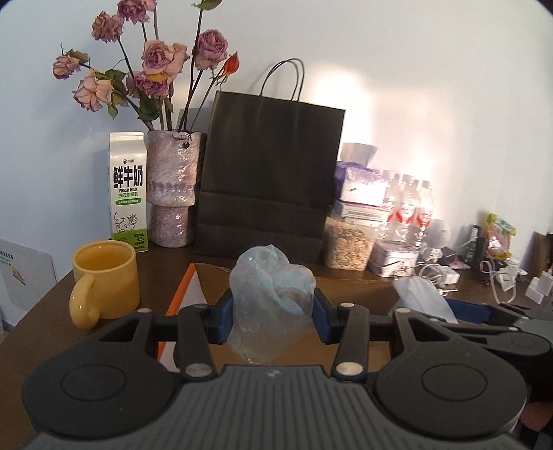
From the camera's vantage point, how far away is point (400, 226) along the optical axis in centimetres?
60.0

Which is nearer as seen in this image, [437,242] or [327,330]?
[327,330]

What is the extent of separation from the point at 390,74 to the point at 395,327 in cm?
65.3

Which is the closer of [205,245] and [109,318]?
[109,318]

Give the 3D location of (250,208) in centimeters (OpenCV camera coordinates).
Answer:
(-4.7, -4.4, 49.8)

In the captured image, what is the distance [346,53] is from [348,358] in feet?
2.125

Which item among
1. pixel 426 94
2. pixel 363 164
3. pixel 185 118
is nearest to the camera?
pixel 185 118

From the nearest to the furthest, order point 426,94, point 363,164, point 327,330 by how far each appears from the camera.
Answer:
point 327,330 < point 363,164 < point 426,94

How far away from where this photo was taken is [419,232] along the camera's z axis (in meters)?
0.611

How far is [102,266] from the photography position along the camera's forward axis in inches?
12.55

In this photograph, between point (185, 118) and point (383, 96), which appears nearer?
point (185, 118)

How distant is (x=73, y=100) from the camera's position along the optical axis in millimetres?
477

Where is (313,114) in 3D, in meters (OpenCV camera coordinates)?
(0.073, -0.219, 0.448)

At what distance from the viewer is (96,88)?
29.3 centimetres

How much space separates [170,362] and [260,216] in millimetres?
348

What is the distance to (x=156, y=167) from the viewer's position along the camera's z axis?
445 millimetres

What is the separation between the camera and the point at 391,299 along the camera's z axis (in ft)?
1.217

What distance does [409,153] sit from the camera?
23.11 inches

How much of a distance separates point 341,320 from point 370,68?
2.067 feet

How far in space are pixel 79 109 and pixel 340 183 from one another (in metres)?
0.692

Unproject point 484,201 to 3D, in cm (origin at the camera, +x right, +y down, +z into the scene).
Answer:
(70.3, -9.7, 64.8)

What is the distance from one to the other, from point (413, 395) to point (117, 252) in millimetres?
385

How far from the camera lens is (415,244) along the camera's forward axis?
2.059 ft
